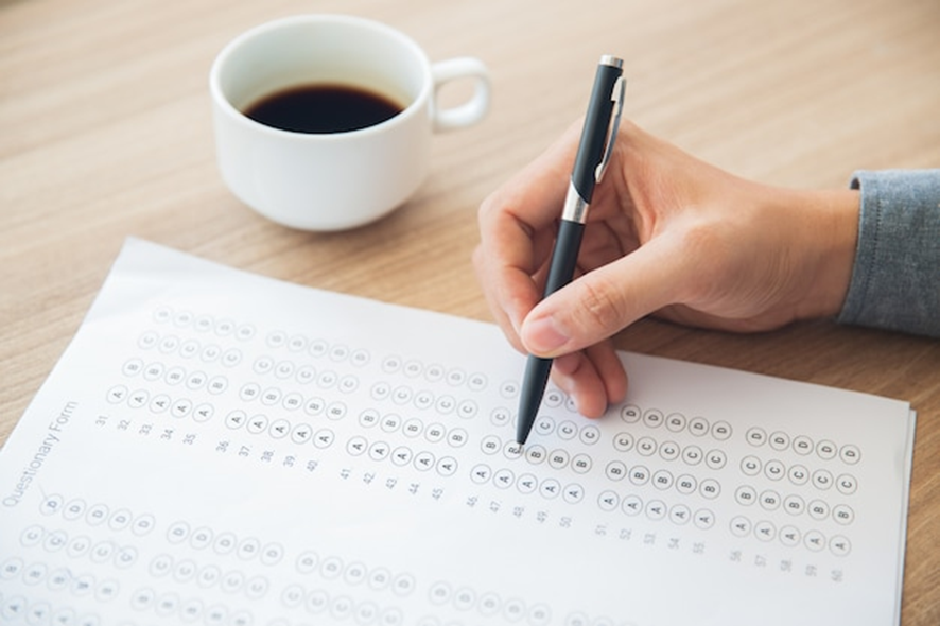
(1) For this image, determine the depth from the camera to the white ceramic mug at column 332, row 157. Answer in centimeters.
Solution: 58.4 cm
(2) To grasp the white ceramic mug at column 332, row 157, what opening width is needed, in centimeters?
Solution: 8.0 cm
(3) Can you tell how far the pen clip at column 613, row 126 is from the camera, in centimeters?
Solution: 55.8 cm
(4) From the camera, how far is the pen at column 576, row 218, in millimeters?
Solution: 548 mm
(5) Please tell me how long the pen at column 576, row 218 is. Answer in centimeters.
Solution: 13.2 cm
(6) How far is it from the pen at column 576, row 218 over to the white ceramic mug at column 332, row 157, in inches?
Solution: 3.7 in
